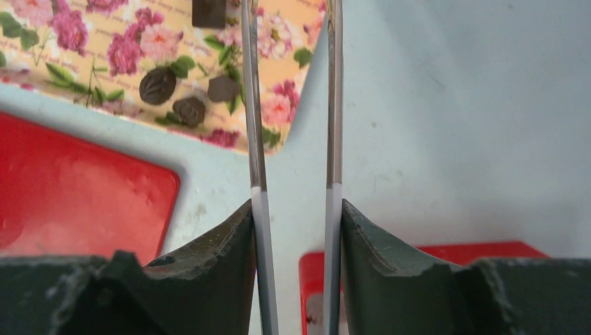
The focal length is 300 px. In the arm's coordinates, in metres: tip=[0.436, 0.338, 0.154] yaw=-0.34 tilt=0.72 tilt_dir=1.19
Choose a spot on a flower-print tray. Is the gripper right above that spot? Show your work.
Flower-print tray: at (83, 47)
Going straight down, the gripper lands at: (292, 162)
Offset right in the picture ~ -0.181 m
Offset up in the picture ~ 0.105 m
Picture right, in the arm's axes = (cos(yaw), sin(yaw)) = (cos(-0.34), sin(-0.34)) = (0.943, -0.333)
Picture up, in the arm's axes = (-sin(yaw), cos(yaw)) = (0.333, 0.943)
Move = offset right * picture right + offset up * picture up = -0.181 * (0.943, -0.333) + 0.105 * (0.333, 0.943) = (-0.136, 0.159) m
Target = tip + move = (0.436, 0.338) + (-0.136, 0.159) = (0.300, 0.497) m
Length of the move = sqrt((-0.136)**2 + 0.159**2) = 0.209 m
Lined up (within 0.02 m)? 0.209 >= 0.02, so no
